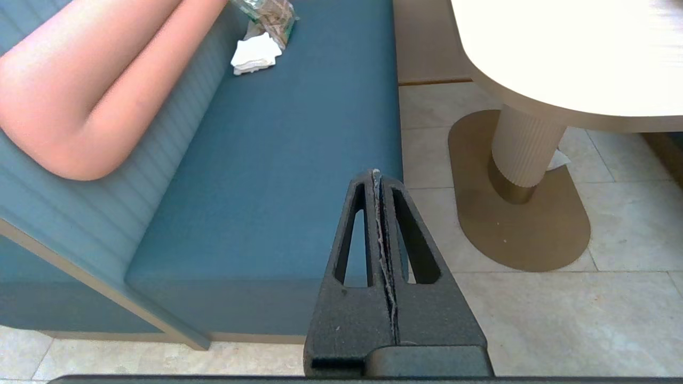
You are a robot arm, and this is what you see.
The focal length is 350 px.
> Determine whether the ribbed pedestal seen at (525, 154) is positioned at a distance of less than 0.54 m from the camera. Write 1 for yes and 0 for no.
0
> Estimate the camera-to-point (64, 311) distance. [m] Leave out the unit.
0.773
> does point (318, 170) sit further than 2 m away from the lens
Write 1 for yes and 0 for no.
0
